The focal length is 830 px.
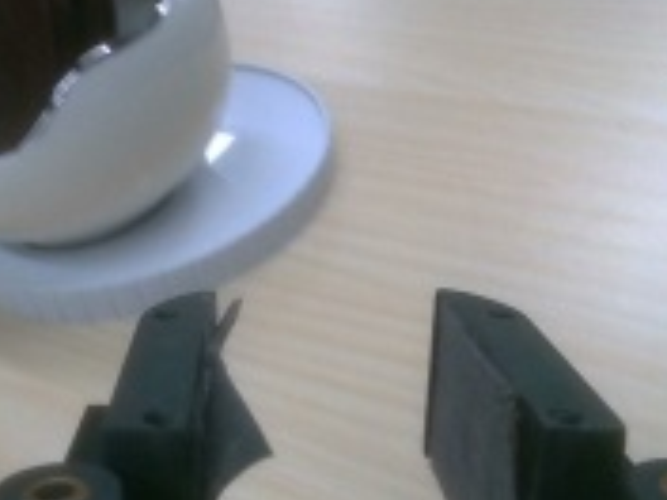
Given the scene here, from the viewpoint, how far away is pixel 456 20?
1.362 feet

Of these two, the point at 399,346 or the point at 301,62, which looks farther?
the point at 301,62

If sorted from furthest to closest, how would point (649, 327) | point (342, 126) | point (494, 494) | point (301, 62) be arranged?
point (301, 62), point (342, 126), point (649, 327), point (494, 494)

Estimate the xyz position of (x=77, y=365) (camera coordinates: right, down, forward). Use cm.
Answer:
(-8.5, 3.8, 26.4)

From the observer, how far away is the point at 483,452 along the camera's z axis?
0.086 metres

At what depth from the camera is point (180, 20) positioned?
0.827 feet

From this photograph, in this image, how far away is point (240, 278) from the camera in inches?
11.19

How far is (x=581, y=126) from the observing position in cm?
32.5

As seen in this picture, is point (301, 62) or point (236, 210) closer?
point (236, 210)

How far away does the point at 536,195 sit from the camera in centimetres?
29.5

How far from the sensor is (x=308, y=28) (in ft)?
1.431

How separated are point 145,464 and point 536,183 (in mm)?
249

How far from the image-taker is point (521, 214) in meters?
0.288

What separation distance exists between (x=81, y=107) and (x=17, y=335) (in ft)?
0.300

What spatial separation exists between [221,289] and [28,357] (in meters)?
0.070

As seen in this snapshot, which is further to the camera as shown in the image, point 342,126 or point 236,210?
point 342,126

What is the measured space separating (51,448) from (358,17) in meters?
0.286

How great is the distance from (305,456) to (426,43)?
0.242 m

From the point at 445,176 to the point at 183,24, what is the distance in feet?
0.370

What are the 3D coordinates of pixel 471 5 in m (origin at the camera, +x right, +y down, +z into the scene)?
(0.067, -0.121, 0.426)

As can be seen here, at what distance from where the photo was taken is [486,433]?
0.281ft

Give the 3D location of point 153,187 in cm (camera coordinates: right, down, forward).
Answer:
(-6.1, -2.1, 27.5)

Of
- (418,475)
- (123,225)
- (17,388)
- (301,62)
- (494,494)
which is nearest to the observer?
(494,494)
